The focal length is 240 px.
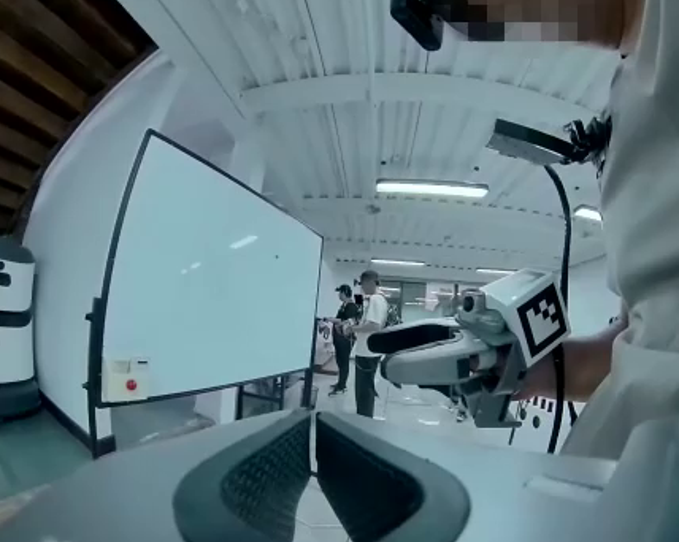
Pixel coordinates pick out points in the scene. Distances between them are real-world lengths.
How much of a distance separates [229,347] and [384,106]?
2150mm

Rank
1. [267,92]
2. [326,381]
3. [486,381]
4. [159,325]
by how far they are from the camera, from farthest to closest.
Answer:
[326,381], [267,92], [159,325], [486,381]

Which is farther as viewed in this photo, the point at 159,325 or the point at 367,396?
the point at 367,396

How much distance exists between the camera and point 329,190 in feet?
10.92

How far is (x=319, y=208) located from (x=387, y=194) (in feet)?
3.26

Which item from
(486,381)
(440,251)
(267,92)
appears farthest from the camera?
(440,251)

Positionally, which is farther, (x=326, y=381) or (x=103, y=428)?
(x=326, y=381)

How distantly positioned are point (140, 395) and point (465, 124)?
2786 millimetres

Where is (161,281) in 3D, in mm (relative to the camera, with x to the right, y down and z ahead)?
(-578, 23, 656)

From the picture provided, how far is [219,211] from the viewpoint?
2.894 feet

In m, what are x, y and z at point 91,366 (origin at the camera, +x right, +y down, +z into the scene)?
(-0.681, 0.251, 0.424)

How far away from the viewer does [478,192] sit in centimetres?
232.5

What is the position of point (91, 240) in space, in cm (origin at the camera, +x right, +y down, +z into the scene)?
(-126.0, -19.8, 86.2)

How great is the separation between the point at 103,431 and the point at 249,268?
3.870ft

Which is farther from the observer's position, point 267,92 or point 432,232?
point 432,232

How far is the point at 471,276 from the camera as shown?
15.220 feet

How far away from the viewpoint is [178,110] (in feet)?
4.90

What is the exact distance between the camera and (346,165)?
273.2cm

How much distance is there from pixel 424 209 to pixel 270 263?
9.276 feet

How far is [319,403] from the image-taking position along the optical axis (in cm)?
294.9

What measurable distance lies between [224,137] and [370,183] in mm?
1811

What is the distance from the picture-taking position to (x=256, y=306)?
1062 millimetres

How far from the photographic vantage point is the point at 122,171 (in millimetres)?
960
